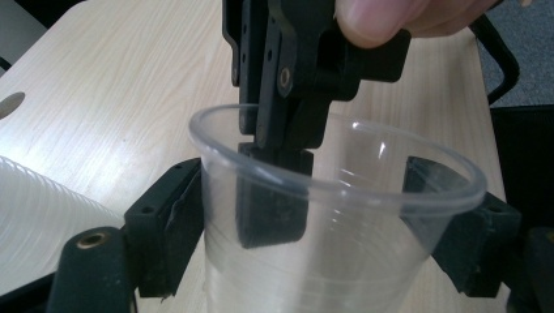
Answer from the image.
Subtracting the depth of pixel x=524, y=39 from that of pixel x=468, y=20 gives -0.828 metres.
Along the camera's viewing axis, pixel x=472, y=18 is 0.106 metres out.
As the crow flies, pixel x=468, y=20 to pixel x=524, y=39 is 1.166 metres.
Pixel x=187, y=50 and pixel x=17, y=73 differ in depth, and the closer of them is pixel x=187, y=50.
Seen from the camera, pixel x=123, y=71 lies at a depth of 0.325 metres.
